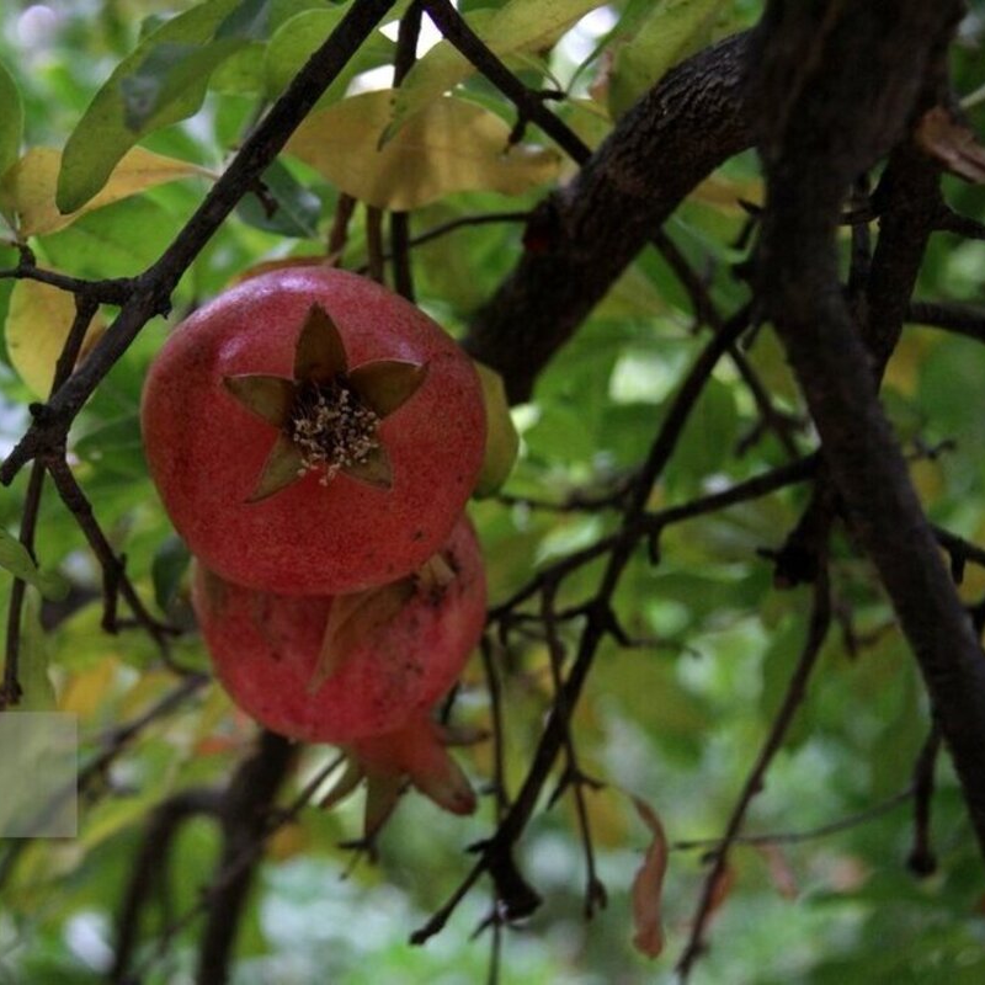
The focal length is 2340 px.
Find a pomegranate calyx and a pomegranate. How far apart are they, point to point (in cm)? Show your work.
Pomegranate calyx: at (325, 410), depth ≈ 51.6 cm
Pomegranate: at (312, 432), depth ≈ 51.5 cm
Offset in the image plane ≈ 0.6 cm
Depth offset = 51.6 − 51.5 = 0.1 cm
Straight-line distance = √(offset in the image plane² + depth offset²) = √(0.6² + 0.1²) = 0.6 cm
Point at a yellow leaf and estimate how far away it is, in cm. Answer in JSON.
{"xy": [418, 152], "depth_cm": 60.4}
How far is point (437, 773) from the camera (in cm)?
65.4
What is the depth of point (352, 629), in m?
0.587
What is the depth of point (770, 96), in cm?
42.8
